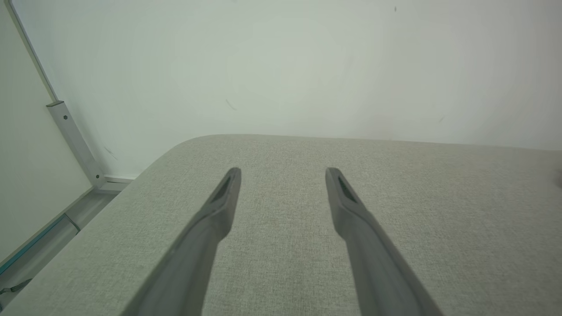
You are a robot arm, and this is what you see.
Prompt: Pixel (x=186, y=122) or pixel (x=283, y=144): which one is nearer the camera?
Response: pixel (x=283, y=144)

Prompt: Say whether pixel (x=142, y=225) is located less than 11 centimeters from the camera that shot this.
Response: no

Prompt: Give me the depth of pixel (x=253, y=181). (in cm) A rough figure will do.
Response: 29 centimeters

Prompt: From where the camera stands, is pixel (x=127, y=165) or pixel (x=392, y=191) closer?
Response: pixel (x=392, y=191)

Prompt: Could you estimate how far pixel (x=108, y=195) is from the camera, in cm? A rough figure will do.
Response: 74 centimeters

Prompt: What's the as-the-crow-flies distance from pixel (x=142, y=225) to pixel (x=392, y=191), in cm? A rough figure will do.
Response: 30 centimeters

